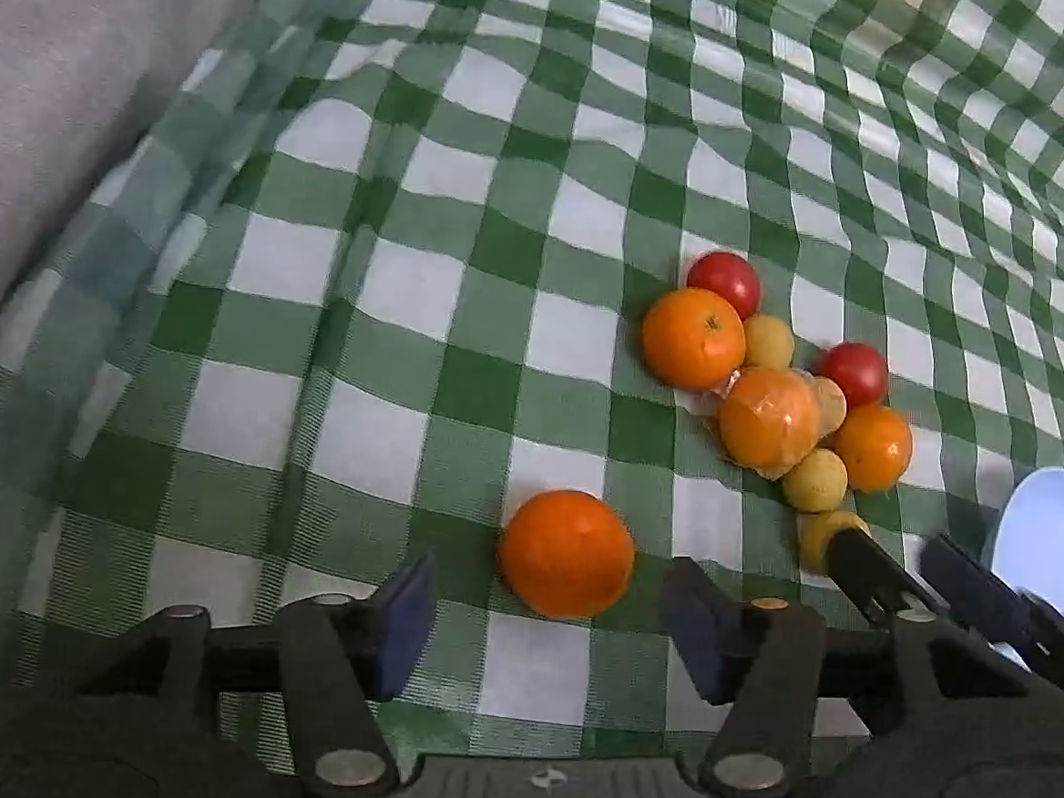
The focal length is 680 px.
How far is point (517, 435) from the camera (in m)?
0.23
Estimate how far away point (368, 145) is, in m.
0.24
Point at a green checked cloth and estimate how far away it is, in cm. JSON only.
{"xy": [974, 67], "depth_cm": 41.0}
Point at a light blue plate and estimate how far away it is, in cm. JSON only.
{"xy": [1060, 545], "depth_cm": 29.6}
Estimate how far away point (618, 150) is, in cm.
29.5
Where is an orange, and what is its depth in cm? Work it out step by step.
Pixel: (564, 553)
Opposite edges: (521, 505), (611, 603)
Span in the image = sqrt((611 - 521)^2 + (603 - 505)^2) = 133 px
True span: about 3.9 cm
Depth = focal length * true span / span in the image = 680 * 3.9 / 133 = 19.9 cm
